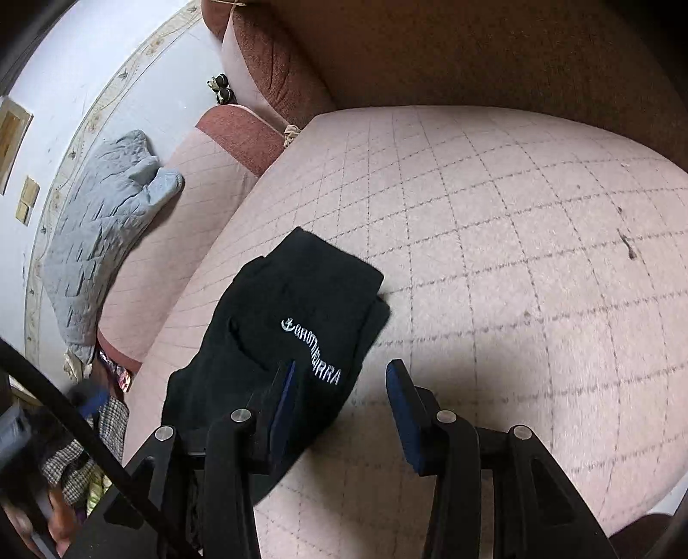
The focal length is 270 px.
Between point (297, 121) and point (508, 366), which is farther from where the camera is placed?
point (297, 121)

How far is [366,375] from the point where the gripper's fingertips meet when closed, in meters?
0.056

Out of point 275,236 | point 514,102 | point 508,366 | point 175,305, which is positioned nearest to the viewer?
point 508,366

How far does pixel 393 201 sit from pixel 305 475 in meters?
0.256

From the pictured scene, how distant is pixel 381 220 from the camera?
0.792 ft

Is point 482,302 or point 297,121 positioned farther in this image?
point 297,121

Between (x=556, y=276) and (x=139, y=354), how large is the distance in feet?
2.943

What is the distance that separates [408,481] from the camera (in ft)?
0.411

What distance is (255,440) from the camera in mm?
69

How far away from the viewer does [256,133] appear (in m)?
0.508

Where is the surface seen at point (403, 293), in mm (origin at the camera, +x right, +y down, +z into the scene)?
(47, -2, 191)

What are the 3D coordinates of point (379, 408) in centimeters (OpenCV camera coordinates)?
(2.6, 7.4, 16.1)

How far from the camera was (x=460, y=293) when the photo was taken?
16.3 centimetres

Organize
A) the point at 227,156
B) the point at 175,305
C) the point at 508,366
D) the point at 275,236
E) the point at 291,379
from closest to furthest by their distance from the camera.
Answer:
the point at 291,379
the point at 508,366
the point at 275,236
the point at 227,156
the point at 175,305

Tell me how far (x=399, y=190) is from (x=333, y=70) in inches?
14.64

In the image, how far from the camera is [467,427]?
68 millimetres

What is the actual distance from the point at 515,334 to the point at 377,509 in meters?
0.138

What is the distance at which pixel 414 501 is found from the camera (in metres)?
0.116

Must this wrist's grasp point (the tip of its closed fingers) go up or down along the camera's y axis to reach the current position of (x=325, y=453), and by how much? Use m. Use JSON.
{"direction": "down", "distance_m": 0.078}

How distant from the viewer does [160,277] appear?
1.804ft

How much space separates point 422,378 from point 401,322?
4.4 cm

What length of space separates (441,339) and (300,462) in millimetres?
141

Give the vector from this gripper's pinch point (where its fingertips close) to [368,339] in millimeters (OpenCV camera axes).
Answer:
(19, -6, 57)

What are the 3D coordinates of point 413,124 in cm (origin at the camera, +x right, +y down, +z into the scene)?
(9.9, -23.0, 29.1)

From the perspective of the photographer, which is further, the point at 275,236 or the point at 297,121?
the point at 297,121

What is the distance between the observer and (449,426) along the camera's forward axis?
6.9 cm

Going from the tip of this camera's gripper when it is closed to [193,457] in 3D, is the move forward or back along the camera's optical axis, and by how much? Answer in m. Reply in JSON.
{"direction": "back", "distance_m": 0.067}
